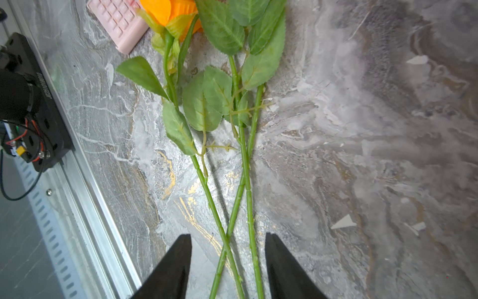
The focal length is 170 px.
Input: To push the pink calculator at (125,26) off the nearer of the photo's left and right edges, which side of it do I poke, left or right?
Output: Right.
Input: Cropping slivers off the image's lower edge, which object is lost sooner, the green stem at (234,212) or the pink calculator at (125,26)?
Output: The green stem.
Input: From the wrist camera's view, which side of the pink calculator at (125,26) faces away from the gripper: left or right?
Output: Left.
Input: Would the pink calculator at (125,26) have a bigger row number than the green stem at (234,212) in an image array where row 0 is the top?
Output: No.
